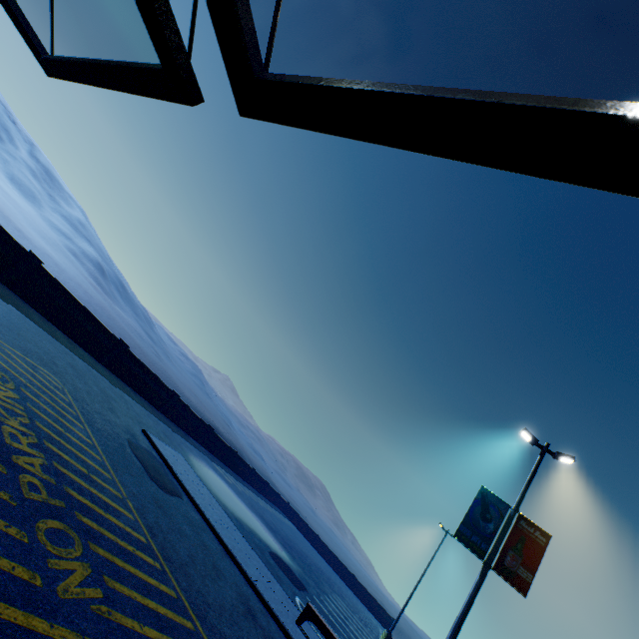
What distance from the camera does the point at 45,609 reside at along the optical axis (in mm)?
3287

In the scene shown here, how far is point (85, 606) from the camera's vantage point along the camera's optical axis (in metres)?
3.74

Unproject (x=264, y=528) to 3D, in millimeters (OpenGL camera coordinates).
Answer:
(-3477, -13124, -20047)

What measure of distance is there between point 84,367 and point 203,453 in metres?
13.2

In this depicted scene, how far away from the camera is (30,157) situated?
52875 mm

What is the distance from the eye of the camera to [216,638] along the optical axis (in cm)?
557

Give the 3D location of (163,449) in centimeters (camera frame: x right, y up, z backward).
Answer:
(-629, -525, -1287)

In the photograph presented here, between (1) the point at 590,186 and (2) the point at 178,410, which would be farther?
(2) the point at 178,410

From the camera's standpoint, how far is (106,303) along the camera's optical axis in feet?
121

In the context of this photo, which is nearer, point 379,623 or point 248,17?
point 248,17

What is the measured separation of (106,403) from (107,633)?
9498 millimetres

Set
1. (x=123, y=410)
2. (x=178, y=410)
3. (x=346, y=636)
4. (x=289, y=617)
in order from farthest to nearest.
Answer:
1. (x=178, y=410)
2. (x=346, y=636)
3. (x=123, y=410)
4. (x=289, y=617)

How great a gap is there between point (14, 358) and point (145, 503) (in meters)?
4.70

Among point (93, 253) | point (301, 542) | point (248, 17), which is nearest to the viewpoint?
point (248, 17)

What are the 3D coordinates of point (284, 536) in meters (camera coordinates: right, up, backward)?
(-2.85, -17.44, -25.66)

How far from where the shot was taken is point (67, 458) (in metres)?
6.09

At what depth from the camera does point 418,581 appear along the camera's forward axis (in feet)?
86.9

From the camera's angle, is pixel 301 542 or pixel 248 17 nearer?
pixel 248 17

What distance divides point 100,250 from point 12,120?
23998mm

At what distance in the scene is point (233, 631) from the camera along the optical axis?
628 centimetres

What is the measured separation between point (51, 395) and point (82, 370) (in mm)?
5270

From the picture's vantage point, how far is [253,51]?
208 centimetres

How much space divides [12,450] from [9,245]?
446 inches
